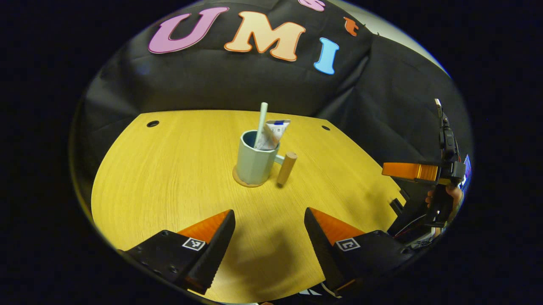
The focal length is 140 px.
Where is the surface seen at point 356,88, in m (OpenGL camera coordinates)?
(0.632, 0.576, -0.742)

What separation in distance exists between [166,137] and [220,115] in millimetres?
261

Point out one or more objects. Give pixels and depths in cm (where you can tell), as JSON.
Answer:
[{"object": "yellow wood-grain table", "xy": [170, 169], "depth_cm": 25.5}, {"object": "pale blue-green faceted ceramic cup", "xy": [255, 158], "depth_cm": 24.5}, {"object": "round tan coaster", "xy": [243, 183], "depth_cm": 29.2}, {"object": "white crimped toothpaste tube", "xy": [271, 133]}]

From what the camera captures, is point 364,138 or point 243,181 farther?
point 364,138

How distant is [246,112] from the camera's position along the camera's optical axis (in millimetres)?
620

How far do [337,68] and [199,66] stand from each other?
756mm

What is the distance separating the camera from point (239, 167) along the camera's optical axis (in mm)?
279

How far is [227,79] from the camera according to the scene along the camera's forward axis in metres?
0.465

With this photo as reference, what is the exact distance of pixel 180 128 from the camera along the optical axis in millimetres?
385

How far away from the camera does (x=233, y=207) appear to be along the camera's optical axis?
0.241 metres

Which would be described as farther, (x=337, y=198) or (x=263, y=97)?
(x=263, y=97)

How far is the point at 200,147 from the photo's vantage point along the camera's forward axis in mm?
348

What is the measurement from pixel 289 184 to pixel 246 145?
0.169 m

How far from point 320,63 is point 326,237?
32.30 inches

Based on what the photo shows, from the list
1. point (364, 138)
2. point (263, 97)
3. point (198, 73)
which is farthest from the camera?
point (364, 138)

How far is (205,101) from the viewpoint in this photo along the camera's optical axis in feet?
1.633

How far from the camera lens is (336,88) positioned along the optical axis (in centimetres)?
70.9

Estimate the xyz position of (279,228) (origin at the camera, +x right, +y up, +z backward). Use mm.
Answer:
(15, -157, -229)
